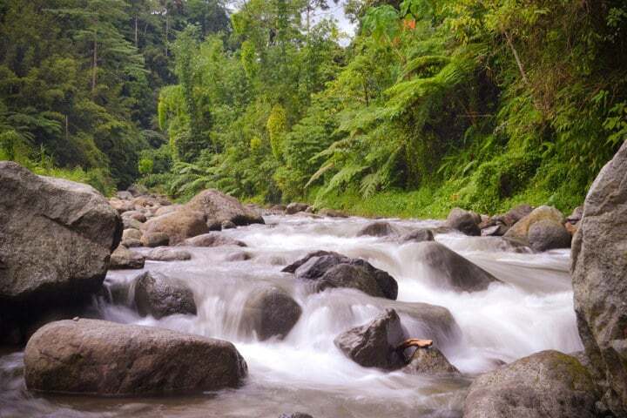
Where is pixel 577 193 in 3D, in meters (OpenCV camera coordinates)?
(5.24, -0.30, 10.37)

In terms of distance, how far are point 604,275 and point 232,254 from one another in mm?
6081

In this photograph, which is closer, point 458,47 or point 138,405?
point 138,405

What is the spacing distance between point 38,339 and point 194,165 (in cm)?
2987

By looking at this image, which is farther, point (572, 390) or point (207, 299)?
point (207, 299)

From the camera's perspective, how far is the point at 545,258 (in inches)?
327

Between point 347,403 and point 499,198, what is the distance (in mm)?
9663

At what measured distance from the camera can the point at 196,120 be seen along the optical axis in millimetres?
36438

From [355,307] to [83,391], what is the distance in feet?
8.47

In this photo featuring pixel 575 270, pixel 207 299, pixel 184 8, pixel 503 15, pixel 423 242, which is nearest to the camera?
pixel 575 270

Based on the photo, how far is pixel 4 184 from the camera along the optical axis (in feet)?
16.2

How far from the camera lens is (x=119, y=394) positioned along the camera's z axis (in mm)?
3604

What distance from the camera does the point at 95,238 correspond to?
526 centimetres

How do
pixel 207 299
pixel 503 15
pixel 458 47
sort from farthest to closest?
pixel 458 47, pixel 503 15, pixel 207 299

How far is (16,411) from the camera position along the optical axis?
3412 millimetres

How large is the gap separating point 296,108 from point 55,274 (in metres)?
20.3

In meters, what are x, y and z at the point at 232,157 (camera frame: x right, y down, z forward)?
(-4.39, -2.79, 28.19)

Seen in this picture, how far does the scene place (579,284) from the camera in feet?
9.60

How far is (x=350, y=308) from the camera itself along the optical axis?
5.20 metres

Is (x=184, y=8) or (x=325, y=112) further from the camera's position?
(x=184, y=8)

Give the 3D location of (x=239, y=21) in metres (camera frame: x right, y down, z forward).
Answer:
(-3.75, -9.57, 26.67)

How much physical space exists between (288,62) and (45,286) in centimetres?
2152

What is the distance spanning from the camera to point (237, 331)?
16.9 feet
